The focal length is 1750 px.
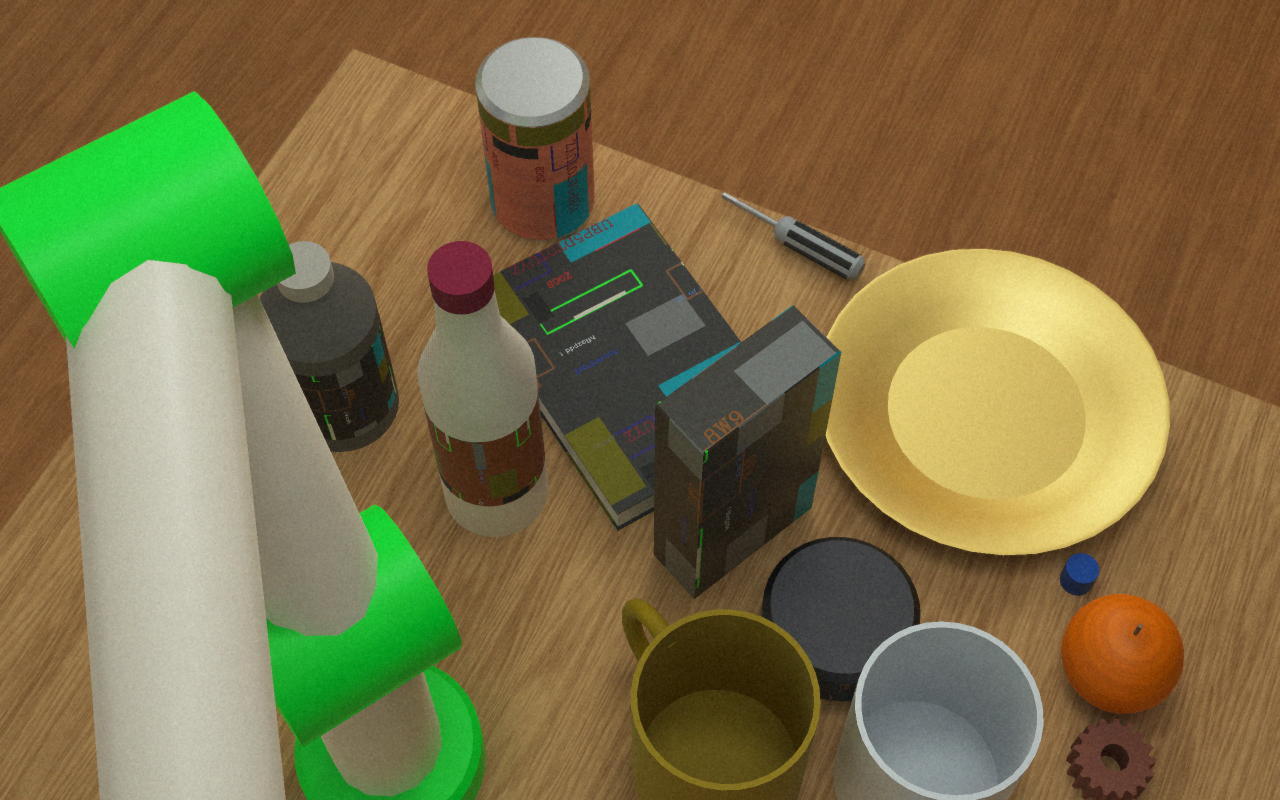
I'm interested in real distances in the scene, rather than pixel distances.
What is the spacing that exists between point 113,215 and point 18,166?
4.662 ft

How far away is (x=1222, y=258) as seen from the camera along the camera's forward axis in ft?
6.00

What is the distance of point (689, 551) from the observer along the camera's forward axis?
92.9 centimetres

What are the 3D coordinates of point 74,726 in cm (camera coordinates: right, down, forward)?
(-30.5, 17.6, 94.0)

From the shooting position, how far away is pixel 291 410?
65.9cm

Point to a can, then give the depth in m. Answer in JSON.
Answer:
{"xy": [840, 606], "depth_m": 0.936}

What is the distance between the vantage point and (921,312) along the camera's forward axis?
1.06 m

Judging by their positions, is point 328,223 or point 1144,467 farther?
point 328,223

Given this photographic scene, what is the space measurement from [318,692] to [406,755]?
0.445ft

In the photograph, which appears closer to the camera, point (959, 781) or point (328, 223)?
point (959, 781)

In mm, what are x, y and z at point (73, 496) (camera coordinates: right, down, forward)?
(-327, 56, 1008)

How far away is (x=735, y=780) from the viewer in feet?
3.02

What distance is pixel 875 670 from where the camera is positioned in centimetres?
86.4

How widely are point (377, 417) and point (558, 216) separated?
0.561 ft

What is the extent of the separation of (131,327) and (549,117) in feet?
1.49

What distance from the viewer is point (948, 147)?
1.90 metres

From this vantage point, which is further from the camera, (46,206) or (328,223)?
(328,223)

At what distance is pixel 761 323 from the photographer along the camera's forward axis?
106.4 centimetres
